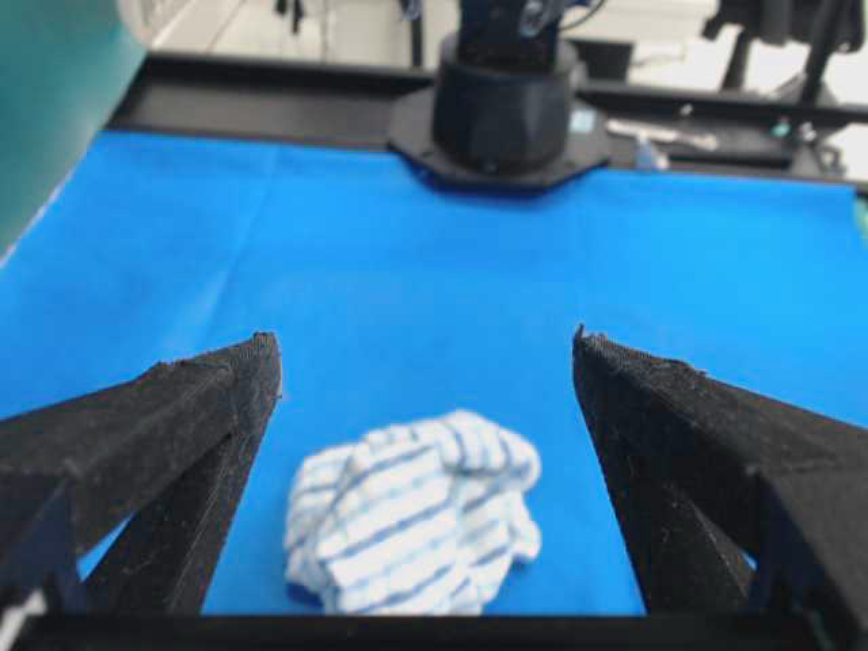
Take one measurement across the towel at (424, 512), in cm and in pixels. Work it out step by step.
Physical span ≈ 12.7 cm
Edge pixels: (288, 512), (529, 512)
Apparent span = 529 - 288 = 241 px
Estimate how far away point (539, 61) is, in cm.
74.3
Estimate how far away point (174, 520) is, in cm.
13.3
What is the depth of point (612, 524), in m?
0.48
